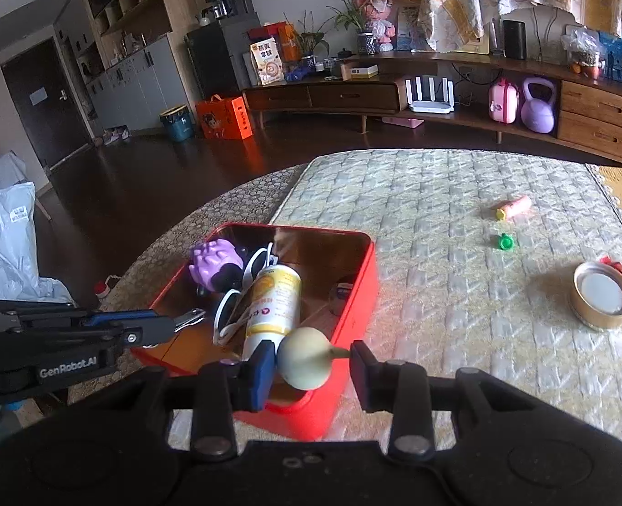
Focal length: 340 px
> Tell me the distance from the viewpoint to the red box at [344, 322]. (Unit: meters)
around 0.244m
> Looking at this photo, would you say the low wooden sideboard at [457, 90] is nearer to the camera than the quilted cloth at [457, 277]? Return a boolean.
false
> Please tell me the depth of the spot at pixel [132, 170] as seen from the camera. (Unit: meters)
around 2.531m
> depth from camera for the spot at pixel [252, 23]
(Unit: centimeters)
around 204.3cm
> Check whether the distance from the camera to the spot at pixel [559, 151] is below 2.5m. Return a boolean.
true
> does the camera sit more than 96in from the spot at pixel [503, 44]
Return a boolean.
false
